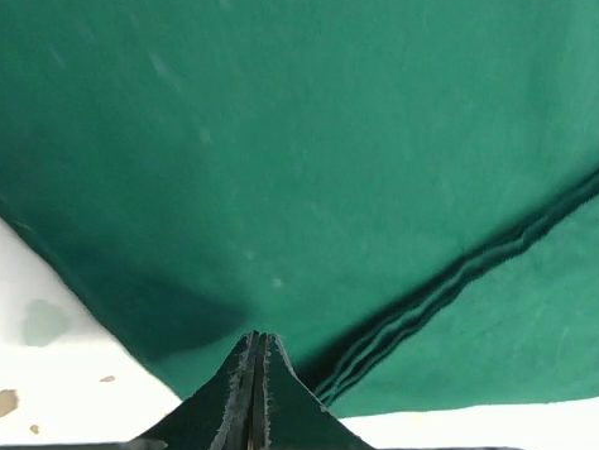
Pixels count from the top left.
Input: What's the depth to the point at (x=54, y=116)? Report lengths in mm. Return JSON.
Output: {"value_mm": 99}
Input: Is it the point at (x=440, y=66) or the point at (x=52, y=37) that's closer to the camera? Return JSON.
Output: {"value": "point at (x=52, y=37)"}
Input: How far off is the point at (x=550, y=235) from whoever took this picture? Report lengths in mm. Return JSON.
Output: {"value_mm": 207}
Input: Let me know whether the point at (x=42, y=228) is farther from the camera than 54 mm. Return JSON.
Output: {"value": true}
